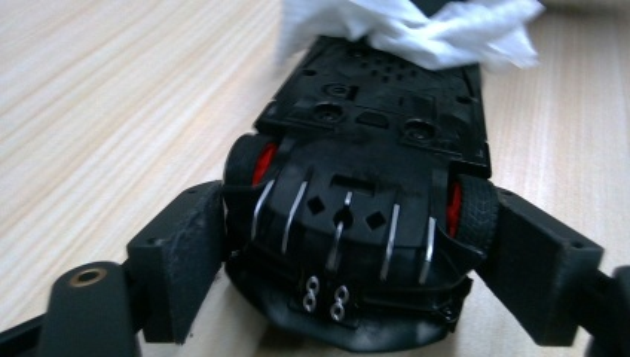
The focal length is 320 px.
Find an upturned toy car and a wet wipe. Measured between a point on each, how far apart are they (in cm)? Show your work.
Upturned toy car: at (355, 223), depth ≈ 6.8 cm
Wet wipe: at (416, 29), depth ≈ 11.7 cm
Offset in the image plane ≈ 7.0 cm
Depth offset = 11.7 - 6.8 = 4.9 cm
Straight-line distance = sqrt(offset in the image plane^2 + depth offset^2) = sqrt(7.0^2 + 4.9^2) = 8.5 cm
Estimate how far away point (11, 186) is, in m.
0.128
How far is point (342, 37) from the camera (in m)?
0.121
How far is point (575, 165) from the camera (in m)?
0.135
